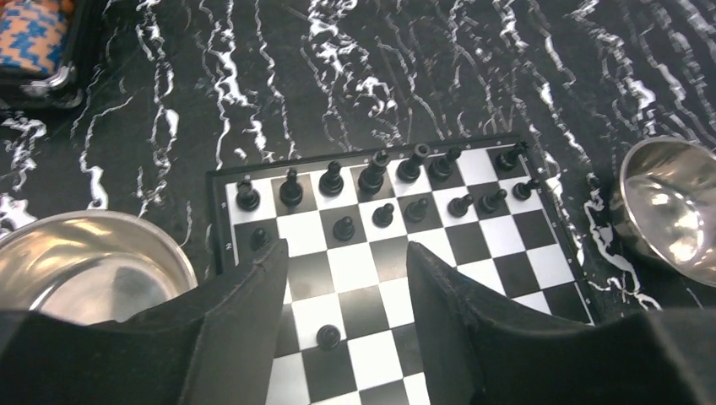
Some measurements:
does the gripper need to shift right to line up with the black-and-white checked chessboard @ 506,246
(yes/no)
yes

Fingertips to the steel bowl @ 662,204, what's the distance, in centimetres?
36.9 cm, roughly.

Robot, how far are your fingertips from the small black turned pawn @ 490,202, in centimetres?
18.9 cm.

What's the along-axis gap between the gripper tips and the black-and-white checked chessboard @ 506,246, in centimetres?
It's 8.1 cm.

